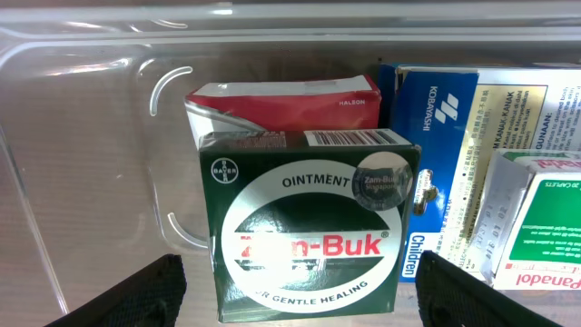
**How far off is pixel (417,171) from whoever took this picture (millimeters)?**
87mm

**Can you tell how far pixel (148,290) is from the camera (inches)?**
2.9in

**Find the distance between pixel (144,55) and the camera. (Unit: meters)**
0.134m

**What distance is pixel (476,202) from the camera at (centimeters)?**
12.5cm

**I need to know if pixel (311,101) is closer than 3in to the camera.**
no

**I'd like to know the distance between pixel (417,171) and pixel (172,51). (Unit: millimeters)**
116mm

